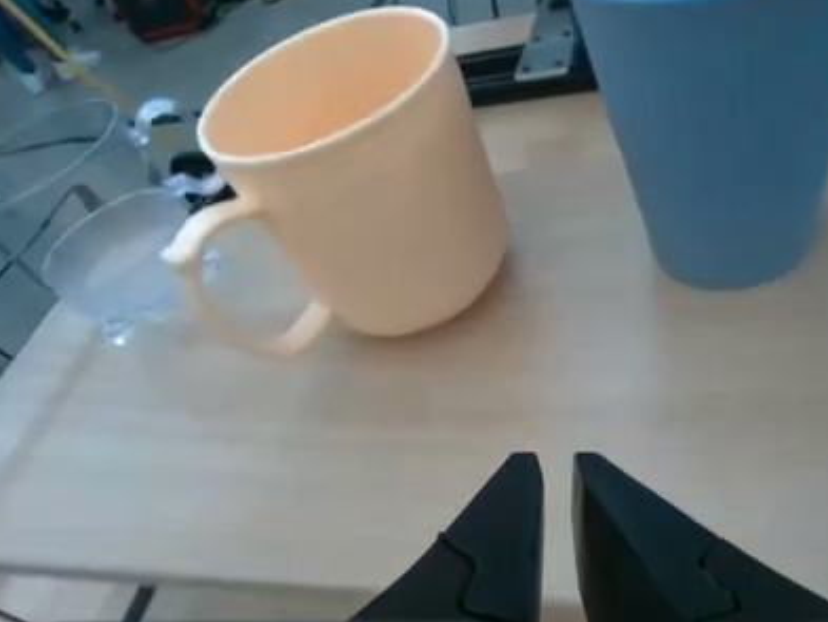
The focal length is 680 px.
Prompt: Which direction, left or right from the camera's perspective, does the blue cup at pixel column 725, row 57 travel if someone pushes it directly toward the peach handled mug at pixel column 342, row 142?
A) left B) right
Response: A)

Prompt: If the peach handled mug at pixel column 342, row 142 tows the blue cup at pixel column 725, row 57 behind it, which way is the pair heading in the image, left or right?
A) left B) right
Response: A)

